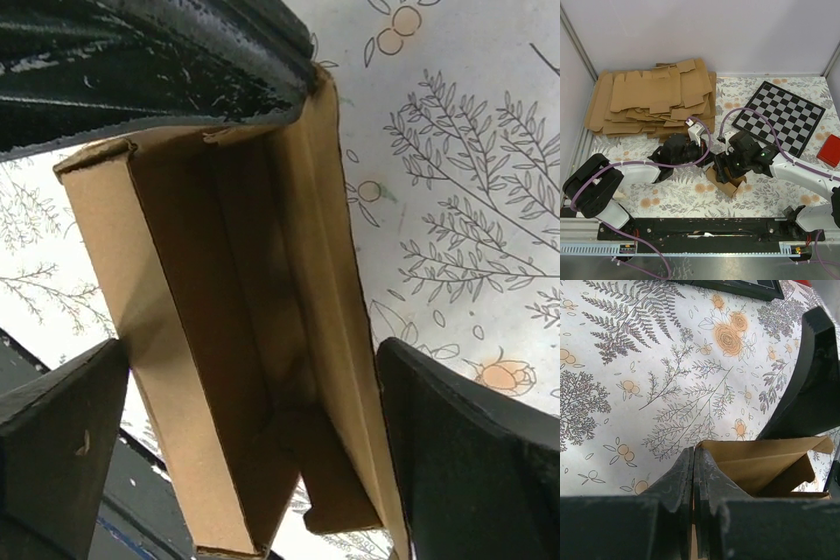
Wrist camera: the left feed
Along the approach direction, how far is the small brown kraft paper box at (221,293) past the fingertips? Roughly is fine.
Approximately 0.02 m.
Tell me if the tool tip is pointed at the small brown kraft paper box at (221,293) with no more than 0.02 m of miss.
Yes.
